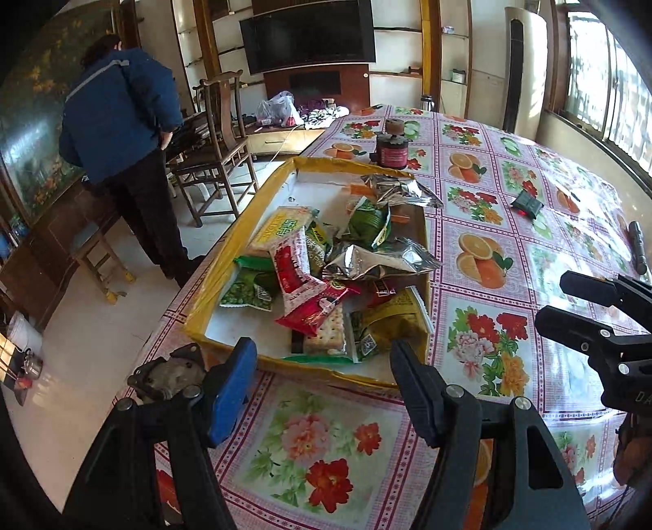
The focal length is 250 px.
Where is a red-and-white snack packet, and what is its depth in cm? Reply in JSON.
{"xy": [311, 299], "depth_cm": 19.2}
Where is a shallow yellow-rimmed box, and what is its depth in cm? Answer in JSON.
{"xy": [316, 183], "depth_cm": 36.6}
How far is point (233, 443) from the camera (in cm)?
15.4
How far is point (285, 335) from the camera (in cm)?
20.8
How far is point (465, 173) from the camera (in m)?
0.389
